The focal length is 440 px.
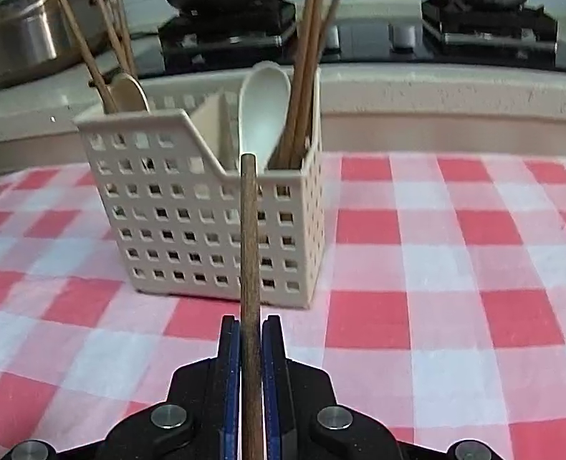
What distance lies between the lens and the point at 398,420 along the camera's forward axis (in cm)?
22.4

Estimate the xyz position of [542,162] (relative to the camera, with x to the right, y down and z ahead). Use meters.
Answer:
(0.318, -0.080, 0.469)

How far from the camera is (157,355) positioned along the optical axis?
11.04 inches

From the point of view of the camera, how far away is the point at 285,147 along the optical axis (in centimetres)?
28.6

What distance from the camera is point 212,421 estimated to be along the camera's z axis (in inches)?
3.07

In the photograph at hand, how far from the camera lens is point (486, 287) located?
0.307m

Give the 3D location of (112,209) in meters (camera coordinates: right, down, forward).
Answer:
(-0.117, -0.014, 0.291)

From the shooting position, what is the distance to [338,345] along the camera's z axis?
27.8cm

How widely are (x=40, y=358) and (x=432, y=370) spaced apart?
0.270 m

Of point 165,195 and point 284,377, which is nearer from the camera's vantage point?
point 284,377

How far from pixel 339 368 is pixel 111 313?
6.97 inches

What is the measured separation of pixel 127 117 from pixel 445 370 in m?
0.245

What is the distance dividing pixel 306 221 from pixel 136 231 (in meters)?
0.120

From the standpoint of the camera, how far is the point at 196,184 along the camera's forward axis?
0.865 feet

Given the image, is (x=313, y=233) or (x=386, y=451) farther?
(x=313, y=233)

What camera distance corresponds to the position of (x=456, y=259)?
338mm

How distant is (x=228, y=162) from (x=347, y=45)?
38.1 centimetres

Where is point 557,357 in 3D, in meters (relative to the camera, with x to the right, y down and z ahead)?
(0.181, 0.083, 0.242)

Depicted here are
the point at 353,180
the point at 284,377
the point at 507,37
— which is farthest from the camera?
the point at 507,37

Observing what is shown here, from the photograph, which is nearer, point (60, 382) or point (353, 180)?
point (60, 382)

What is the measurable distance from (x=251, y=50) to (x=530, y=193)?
452mm

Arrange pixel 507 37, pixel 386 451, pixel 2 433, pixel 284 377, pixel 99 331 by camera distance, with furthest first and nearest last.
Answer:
1. pixel 507 37
2. pixel 99 331
3. pixel 2 433
4. pixel 284 377
5. pixel 386 451

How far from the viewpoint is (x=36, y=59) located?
2.379 feet
